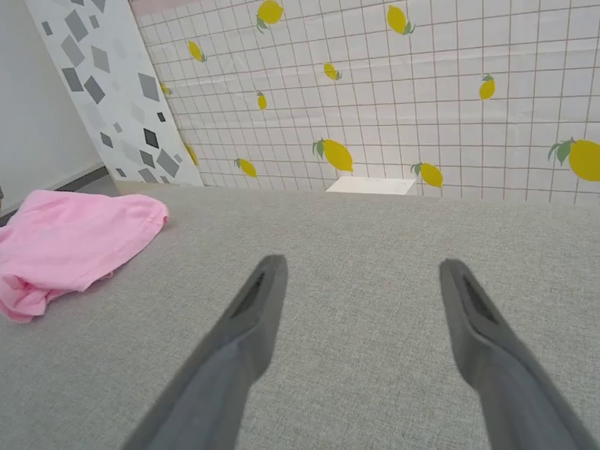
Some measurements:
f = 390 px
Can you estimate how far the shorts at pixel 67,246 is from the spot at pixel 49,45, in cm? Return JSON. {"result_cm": 136.6}
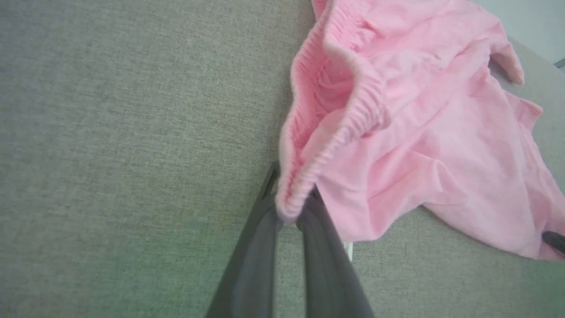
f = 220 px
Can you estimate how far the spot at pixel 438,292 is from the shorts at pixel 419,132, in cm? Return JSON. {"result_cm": 10.9}
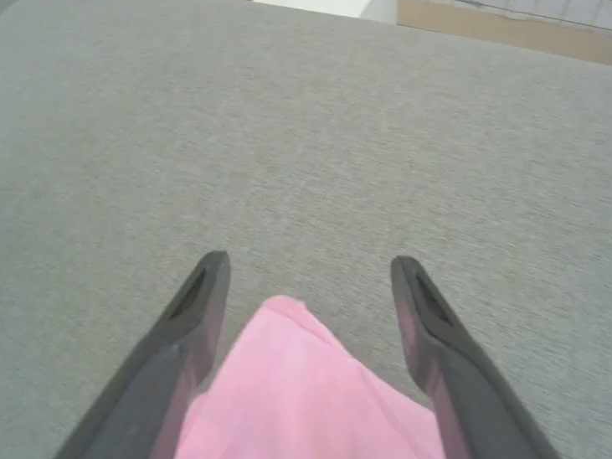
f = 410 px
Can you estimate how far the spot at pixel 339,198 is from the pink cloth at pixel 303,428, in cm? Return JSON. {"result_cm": 13.9}
